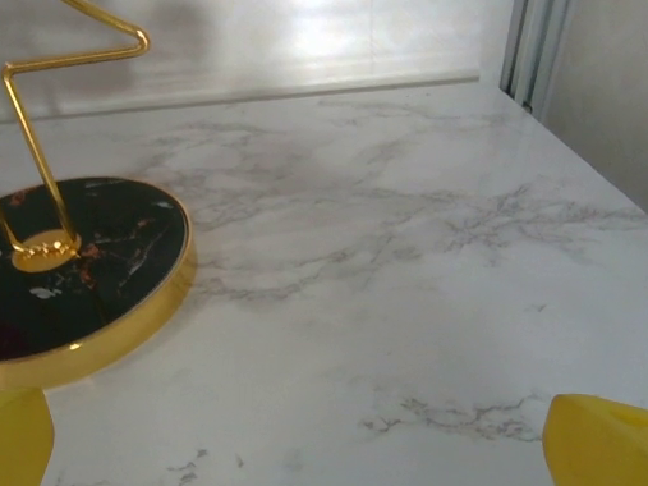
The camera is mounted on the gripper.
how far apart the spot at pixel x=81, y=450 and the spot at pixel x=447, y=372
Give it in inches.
6.2 in
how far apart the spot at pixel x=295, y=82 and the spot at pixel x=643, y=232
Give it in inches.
12.4 in
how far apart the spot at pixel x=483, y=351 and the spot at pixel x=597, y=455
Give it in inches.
6.3 in
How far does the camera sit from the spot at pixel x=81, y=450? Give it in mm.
197 mm
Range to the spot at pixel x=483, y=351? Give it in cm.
23.7 cm
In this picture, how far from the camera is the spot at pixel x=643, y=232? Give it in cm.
30.7 cm
